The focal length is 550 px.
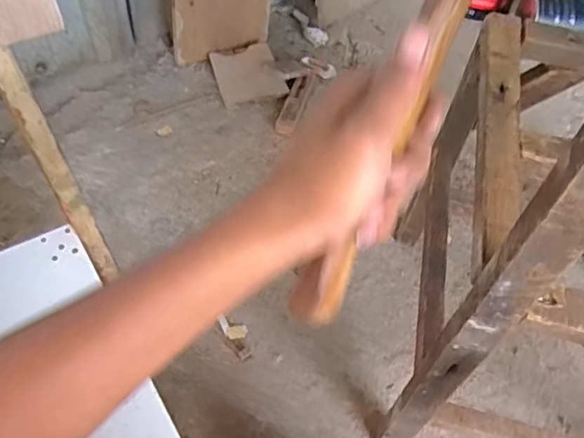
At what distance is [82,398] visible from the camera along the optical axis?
25.2 cm

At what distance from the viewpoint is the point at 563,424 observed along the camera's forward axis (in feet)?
2.25

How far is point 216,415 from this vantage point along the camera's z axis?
64.6cm

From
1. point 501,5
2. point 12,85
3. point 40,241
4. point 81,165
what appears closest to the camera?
point 12,85

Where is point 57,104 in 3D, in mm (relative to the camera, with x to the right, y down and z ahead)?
(-374, -183, 881)

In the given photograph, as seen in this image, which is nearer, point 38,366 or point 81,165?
point 38,366

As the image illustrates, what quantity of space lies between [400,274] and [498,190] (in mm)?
396

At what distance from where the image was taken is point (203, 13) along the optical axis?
2.985 feet

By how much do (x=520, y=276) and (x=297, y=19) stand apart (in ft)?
2.86

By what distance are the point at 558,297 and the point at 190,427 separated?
44.1 centimetres

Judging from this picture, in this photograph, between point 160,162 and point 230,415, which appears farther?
point 160,162

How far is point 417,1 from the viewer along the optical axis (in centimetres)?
108.8

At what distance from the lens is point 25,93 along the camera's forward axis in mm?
443

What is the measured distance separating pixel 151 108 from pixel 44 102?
0.533 ft

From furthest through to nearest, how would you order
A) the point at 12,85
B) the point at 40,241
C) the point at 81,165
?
the point at 81,165 > the point at 40,241 > the point at 12,85

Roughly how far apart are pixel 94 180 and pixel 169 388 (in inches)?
13.46

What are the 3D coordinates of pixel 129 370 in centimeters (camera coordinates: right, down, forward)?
(-7.6, 7.1, 25.7)

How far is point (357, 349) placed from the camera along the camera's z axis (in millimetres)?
710

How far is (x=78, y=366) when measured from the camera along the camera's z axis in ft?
0.80

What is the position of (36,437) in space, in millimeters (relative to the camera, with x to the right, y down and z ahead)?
(-114, 98, 248)

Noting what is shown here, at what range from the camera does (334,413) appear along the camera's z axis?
2.183 feet

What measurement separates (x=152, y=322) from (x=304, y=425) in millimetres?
454

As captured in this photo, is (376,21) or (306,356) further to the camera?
(376,21)
